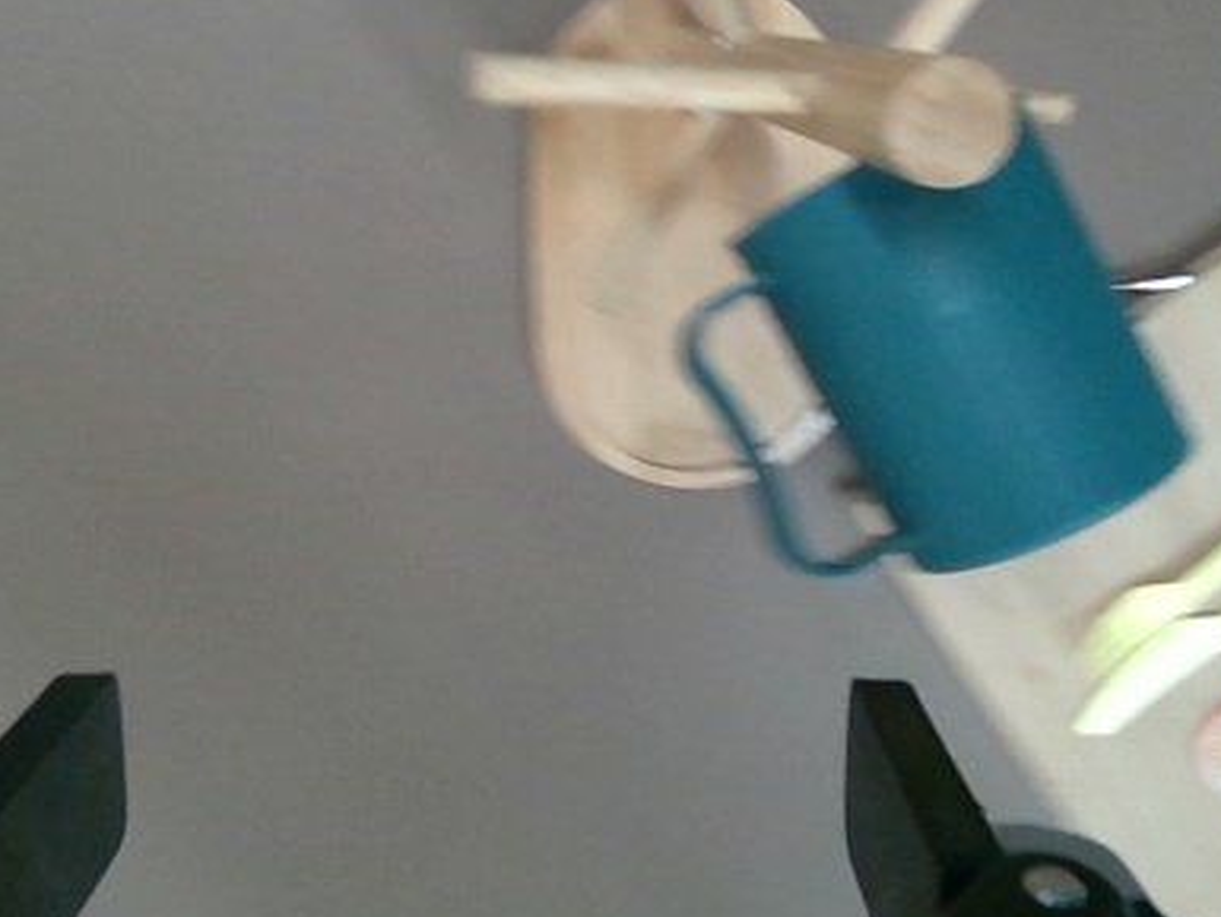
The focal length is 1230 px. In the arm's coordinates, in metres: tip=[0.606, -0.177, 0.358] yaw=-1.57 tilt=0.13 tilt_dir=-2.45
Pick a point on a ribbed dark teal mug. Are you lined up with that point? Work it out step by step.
Ribbed dark teal mug: pixel (956, 328)
Going straight down, the gripper lands at: (465, 276)
Offset right in the picture: about 0.108 m
Offset up in the picture: about 0.030 m, ignoring height (the point only appears below the landing spot because of the viewpoint)
Picture right, in the arm's axes = (cos(yaw), sin(yaw)) = (cos(-1.57), sin(-1.57)) = (0.001, -1.000)
Picture up, in the arm's axes = (-sin(yaw), cos(yaw)) = (1.000, 0.001)
Move = offset right * picture right + offset up * picture up = 0.108 * (0.001, -1.000) + 0.030 * (1.000, 0.001) = (0.030, -0.108) m
Goal = tip + move = (0.606, -0.177) + (0.030, -0.108) = (0.636, -0.285) m
Distance to move = sqrt(0.030^2 + (-0.108)^2) = 0.112 m
Lined up (within 0.02 m)? 0.112 >= 0.02, so no
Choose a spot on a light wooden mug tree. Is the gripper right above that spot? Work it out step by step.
Light wooden mug tree: pixel (632, 274)
Going straight down, the gripper lands at: (465, 276)
Offset right in the picture: about 0.069 m
Offset up in the picture: about 0.000 m
Picture right, in the arm's axes = (cos(yaw), sin(yaw)) = (cos(-1.57), sin(-1.57)) = (0.001, -1.000)
Picture up, in the arm's axes = (-sin(yaw), cos(yaw)) = (1.000, 0.001)
Move = offset right * picture right + offset up * picture up = 0.069 * (0.001, -1.000) + 0.000 * (1.000, 0.001) = (0.000, -0.069) m
Goal = tip + move = (0.606, -0.177) + (0.000, -0.069) = (0.606, -0.246) m
Distance to move = sqrt(0.000^2 + (-0.069)^2) = 0.069 m
Lined up (within 0.02 m)? 0.069 >= 0.02, so no
